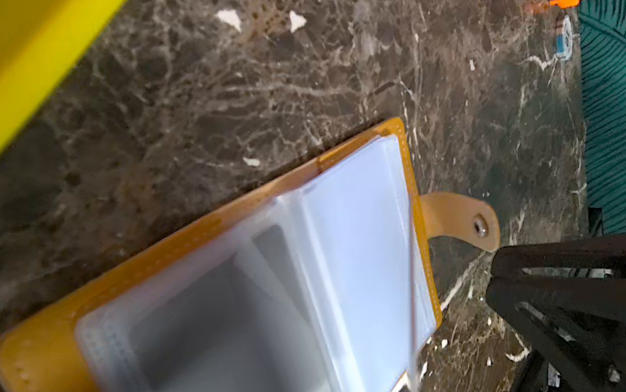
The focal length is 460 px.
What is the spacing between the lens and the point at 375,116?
201mm

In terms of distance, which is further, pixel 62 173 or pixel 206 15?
pixel 206 15

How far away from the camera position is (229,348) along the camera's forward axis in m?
0.134

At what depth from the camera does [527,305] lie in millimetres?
196

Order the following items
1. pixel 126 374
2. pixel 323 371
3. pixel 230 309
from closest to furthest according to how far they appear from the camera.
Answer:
pixel 126 374 → pixel 230 309 → pixel 323 371

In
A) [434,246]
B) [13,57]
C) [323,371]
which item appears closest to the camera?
[13,57]

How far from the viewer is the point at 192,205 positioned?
0.138m

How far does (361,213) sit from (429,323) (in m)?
0.077

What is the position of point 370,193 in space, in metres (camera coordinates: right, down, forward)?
(0.023, -0.001, 0.181)

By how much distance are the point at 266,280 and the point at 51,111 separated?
0.065m

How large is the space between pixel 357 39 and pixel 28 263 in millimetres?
134

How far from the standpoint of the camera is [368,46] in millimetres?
197

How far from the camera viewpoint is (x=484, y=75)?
0.941 ft

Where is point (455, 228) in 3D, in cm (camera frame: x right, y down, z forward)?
(6.8, 1.4, 21.0)

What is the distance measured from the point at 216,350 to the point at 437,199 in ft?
0.413

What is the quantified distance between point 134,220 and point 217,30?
0.185ft

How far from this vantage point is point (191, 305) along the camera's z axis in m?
0.126

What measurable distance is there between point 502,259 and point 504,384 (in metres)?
0.157

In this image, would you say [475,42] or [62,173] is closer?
[62,173]

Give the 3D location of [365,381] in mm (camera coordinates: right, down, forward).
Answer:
(21, 69, 179)

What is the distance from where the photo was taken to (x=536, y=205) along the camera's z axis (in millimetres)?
372

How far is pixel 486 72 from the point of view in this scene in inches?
11.38

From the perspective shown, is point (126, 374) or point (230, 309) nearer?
point (126, 374)
